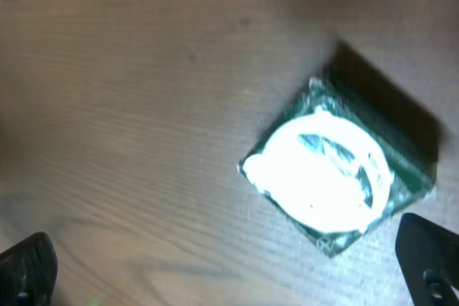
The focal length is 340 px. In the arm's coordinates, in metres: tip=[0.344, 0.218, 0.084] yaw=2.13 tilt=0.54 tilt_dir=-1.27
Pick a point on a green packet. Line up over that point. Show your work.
Green packet: pixel (335, 166)
Going straight down, the gripper lands at: (290, 173)
Offset right in the picture ≈ 0.018 m
Offset up in the picture ≈ 0.006 m
Picture right, in the arm's axes = (cos(yaw), sin(yaw)) = (cos(2.13), sin(2.13)) = (-0.531, 0.848)
Picture up, in the arm's axes = (-sin(yaw), cos(yaw)) = (-0.848, -0.531)
Move = offset right × picture right + offset up × picture up = 0.018 × (-0.531, 0.848) + 0.006 × (-0.848, -0.531) = (-0.015, 0.012) m
Goal = tip + move = (0.344, 0.218) + (-0.015, 0.012) = (0.329, 0.230) m
Distance to move = √((-0.015)² + 0.012²) = 0.019 m
Lined up already (within 0.02 m)? 0.019 < 0.02, so yes
